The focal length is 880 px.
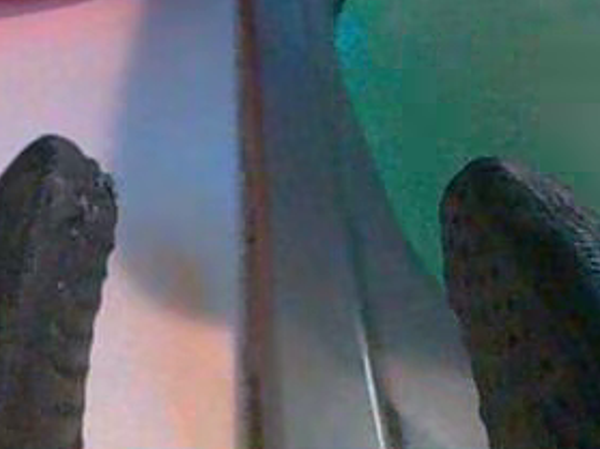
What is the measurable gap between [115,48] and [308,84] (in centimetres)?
5.8

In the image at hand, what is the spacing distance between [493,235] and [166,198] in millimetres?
116

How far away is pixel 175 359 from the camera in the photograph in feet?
0.509

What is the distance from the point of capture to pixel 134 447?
138mm

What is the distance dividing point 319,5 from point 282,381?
189 millimetres

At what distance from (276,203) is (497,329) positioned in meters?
0.115

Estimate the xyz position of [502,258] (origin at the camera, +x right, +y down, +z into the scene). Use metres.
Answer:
(0.019, 0.003, 0.087)

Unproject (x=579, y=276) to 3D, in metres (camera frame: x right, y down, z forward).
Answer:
(0.023, 0.004, 0.077)

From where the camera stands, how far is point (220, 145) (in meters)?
0.220

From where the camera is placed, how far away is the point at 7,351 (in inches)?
2.59

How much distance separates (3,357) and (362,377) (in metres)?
0.101

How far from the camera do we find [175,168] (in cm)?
20.6

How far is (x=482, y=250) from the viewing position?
9.3 centimetres

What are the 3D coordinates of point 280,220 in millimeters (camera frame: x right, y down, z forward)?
(-5, -1, 195)

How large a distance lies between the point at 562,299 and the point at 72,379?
1.74 inches

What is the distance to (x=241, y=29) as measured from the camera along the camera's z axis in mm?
281

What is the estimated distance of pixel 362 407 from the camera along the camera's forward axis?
0.501 feet

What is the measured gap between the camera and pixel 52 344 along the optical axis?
7.4 centimetres
